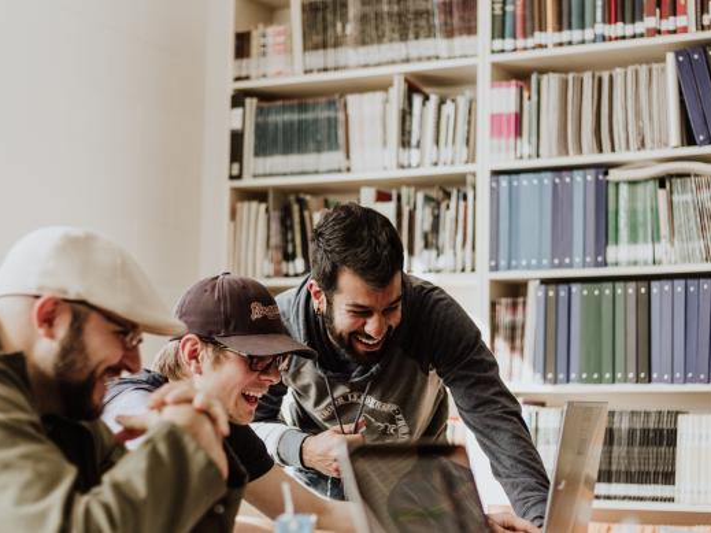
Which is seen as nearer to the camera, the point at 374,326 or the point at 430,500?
the point at 430,500

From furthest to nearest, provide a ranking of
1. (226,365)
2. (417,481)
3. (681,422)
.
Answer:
(681,422) > (226,365) > (417,481)

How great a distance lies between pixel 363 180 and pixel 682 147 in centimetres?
115

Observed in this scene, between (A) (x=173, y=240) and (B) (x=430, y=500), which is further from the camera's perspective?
(A) (x=173, y=240)

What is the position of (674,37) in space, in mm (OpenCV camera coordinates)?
(1051, -754, 3907)

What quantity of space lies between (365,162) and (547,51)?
78 cm

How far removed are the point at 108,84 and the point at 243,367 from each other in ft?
7.34

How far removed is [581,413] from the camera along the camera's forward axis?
2143 mm

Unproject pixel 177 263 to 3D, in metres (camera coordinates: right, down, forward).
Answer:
(-0.68, -0.01, 4.55)

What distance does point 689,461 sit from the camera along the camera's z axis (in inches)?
149

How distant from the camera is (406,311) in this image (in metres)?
2.74

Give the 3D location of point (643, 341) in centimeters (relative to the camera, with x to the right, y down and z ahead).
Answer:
(94, 25, 389)

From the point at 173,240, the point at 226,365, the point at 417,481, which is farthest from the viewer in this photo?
the point at 173,240

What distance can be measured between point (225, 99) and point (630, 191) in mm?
1631

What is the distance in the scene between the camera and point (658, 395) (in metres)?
4.05

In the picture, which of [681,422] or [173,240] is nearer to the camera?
[681,422]

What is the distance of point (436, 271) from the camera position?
4201mm

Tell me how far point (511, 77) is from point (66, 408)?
3039 mm

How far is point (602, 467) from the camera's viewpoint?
3.92 meters

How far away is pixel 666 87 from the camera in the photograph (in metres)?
3.95

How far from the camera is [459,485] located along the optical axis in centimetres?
189

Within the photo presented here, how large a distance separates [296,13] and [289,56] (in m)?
0.17

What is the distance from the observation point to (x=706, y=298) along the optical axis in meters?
3.83
